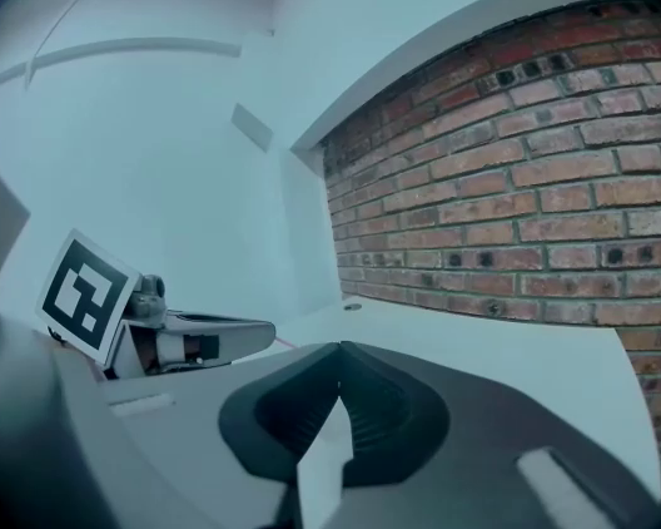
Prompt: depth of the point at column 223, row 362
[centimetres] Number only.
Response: 12.9

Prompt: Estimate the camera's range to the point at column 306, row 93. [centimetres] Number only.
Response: 53.3

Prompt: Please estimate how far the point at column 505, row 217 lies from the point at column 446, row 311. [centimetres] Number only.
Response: 28.2

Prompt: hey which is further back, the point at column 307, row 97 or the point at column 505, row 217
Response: point at column 307, row 97

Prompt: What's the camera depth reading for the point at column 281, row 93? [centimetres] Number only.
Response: 65.6

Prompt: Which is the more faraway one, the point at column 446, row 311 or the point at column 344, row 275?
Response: point at column 344, row 275

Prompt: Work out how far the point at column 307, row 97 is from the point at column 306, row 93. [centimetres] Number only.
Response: 1.9

